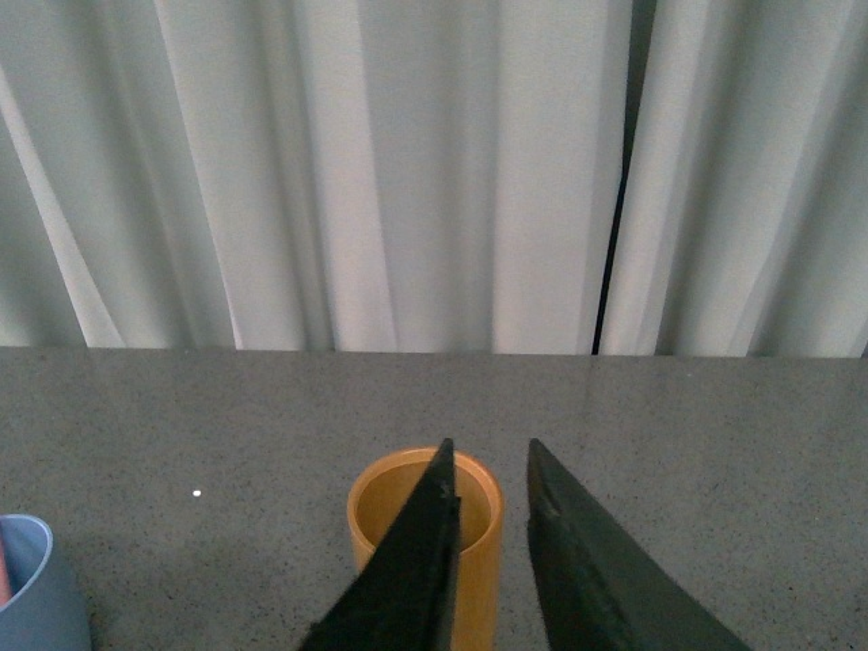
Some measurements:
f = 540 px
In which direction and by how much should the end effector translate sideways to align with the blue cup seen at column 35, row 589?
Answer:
217 millimetres to the left.
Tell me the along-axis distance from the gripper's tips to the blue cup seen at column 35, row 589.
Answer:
~99 millimetres.
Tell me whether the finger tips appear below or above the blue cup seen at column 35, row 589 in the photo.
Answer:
Above.
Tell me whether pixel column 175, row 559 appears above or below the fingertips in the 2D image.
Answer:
Below.
